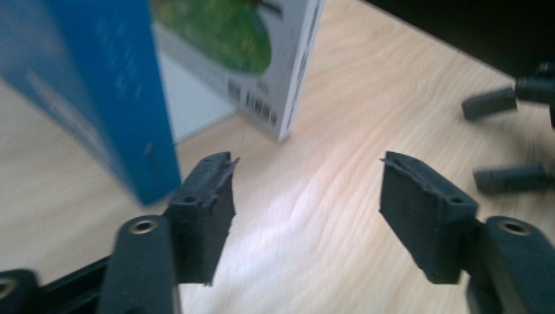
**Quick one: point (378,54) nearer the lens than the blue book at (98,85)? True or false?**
false

